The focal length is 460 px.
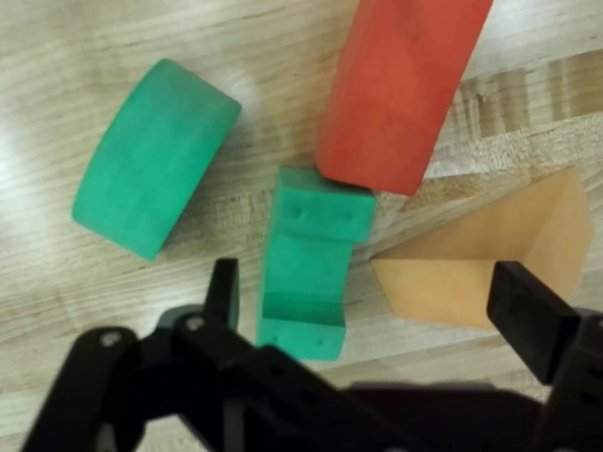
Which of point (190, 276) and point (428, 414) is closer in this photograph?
point (428, 414)

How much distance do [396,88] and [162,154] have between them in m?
0.086

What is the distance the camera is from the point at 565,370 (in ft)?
0.308

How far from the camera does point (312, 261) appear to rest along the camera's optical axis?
199mm

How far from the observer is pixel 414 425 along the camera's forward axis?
8.5 centimetres

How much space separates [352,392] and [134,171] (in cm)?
11.2

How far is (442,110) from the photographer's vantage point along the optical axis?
0.165 metres

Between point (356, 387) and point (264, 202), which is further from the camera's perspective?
point (264, 202)

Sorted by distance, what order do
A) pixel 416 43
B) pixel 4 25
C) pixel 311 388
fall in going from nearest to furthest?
pixel 311 388
pixel 416 43
pixel 4 25

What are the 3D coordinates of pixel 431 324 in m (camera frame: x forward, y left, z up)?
(0.242, -0.067, -0.051)

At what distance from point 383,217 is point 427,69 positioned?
7.7cm

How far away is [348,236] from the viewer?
18.2cm

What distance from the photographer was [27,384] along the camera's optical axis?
0.233 meters

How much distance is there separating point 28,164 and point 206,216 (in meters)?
0.081

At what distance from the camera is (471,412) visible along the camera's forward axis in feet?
0.293

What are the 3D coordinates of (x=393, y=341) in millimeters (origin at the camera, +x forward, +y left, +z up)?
(243, -48, -61)

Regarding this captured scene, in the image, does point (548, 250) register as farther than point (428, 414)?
Yes

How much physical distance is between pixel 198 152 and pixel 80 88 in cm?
6.8

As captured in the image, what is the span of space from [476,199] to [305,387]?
0.163 metres

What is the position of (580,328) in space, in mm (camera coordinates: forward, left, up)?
(121, -71, -26)

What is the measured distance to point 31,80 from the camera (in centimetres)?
18.9

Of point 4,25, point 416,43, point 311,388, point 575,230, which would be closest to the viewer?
point 311,388

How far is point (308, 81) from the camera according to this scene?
0.197m
